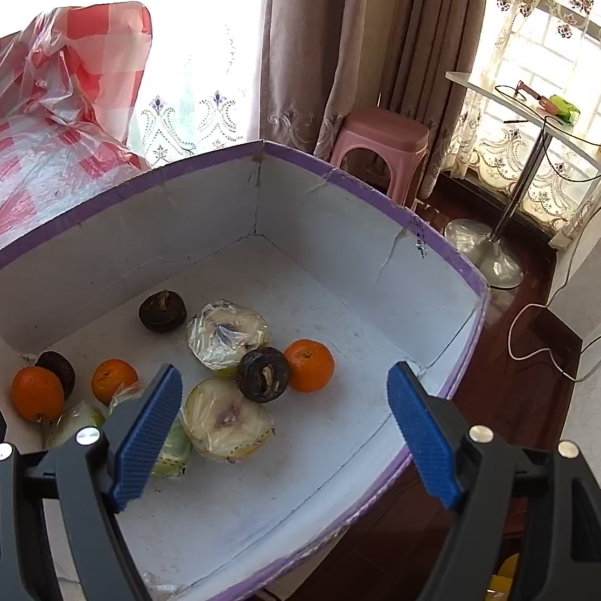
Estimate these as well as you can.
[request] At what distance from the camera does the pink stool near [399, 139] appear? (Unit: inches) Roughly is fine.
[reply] The pink stool near [399, 139] is at a depth of 36 inches.
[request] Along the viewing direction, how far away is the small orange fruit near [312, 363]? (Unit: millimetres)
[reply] In camera coordinates, the small orange fruit near [312, 363] has a depth of 239 millimetres.
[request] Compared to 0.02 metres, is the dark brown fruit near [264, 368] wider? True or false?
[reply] true
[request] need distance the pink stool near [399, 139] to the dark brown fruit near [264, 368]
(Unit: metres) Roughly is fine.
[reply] The Euclidean distance from the pink stool near [399, 139] to the dark brown fruit near [264, 368] measures 0.94 metres.
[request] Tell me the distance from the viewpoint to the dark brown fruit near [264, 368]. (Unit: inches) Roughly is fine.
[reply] The dark brown fruit near [264, 368] has a depth from the camera of 8 inches.
